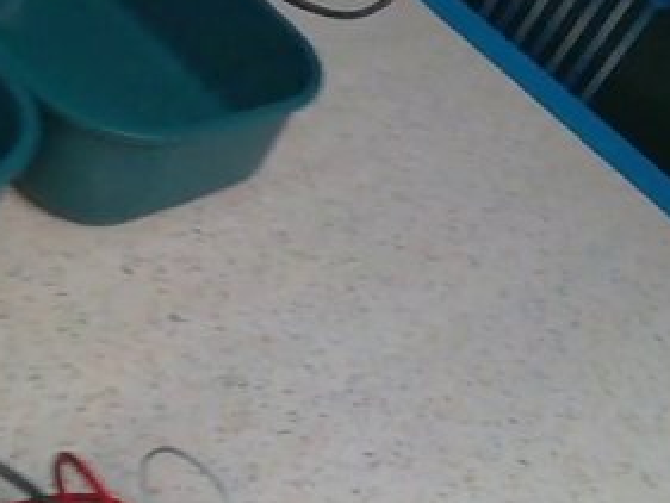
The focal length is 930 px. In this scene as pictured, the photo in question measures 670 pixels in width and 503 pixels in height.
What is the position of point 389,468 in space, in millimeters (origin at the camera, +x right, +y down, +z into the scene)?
(23, 91, 385)

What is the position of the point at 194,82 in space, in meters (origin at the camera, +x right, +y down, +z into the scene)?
(-0.077, -0.092, 0.512)

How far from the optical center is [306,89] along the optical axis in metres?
0.441

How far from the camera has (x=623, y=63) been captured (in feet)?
2.359

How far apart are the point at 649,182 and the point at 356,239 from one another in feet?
1.002

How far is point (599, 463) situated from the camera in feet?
1.447

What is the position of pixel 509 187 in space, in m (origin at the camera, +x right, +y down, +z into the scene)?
(0.107, -0.039, 0.590)

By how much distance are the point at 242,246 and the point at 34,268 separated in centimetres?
10.3

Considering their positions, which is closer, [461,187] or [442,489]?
[442,489]

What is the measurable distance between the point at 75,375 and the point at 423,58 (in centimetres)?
39.9

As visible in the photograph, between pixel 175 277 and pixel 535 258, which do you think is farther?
pixel 535 258

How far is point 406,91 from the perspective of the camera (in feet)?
2.046

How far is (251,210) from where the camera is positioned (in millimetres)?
466

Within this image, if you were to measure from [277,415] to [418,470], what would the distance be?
0.065 metres

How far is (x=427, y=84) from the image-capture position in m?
0.642

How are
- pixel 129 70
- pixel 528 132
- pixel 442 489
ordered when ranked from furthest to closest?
1. pixel 528 132
2. pixel 129 70
3. pixel 442 489

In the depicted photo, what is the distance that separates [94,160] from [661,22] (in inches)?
18.82

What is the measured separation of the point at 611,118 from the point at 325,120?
0.927 ft

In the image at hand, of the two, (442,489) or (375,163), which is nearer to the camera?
(442,489)

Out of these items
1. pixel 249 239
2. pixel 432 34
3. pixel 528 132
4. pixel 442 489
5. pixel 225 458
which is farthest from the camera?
pixel 432 34

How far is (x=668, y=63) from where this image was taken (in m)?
0.697

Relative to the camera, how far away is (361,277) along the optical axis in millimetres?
466

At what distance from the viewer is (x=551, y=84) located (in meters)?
0.743
